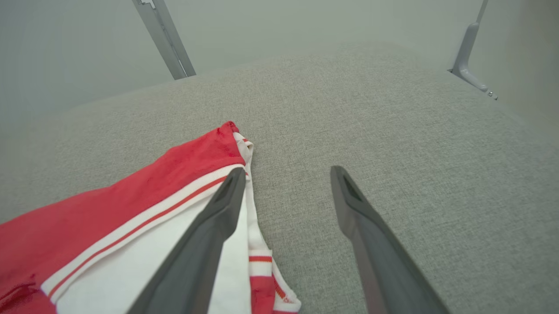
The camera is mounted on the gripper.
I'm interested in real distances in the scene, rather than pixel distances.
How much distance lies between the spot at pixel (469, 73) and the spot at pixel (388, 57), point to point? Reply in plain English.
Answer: Between the spot at pixel (469, 73) and the spot at pixel (388, 57), the distance is 733 mm.
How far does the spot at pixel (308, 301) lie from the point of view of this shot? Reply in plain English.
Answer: The distance between the lens and the spot at pixel (308, 301) is 134 mm.
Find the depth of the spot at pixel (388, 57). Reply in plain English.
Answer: Relative to the camera, the spot at pixel (388, 57) sits at a depth of 337 mm.
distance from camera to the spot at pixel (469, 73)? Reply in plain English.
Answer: The camera's distance to the spot at pixel (469, 73) comes out to 794 mm.
